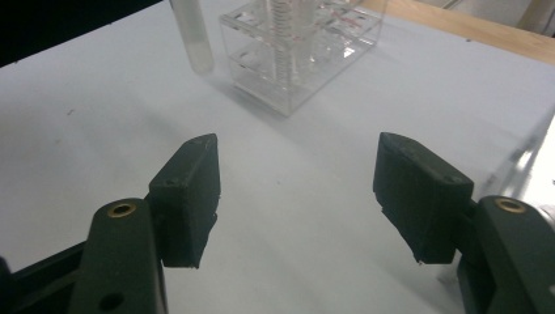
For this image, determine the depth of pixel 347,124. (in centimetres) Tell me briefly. About 25.5 cm from the camera.
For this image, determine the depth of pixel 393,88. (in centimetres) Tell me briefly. About 28.1 cm from the camera.
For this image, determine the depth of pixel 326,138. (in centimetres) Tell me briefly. About 24.7 cm from the camera.
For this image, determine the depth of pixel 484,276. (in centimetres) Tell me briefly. About 6.5 cm from the camera.
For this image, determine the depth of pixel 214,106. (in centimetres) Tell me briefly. About 28.3 cm from the camera.
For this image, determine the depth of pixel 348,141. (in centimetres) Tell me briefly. About 24.3 cm from the camera.
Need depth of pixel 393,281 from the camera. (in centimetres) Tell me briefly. 17.3 cm from the camera.
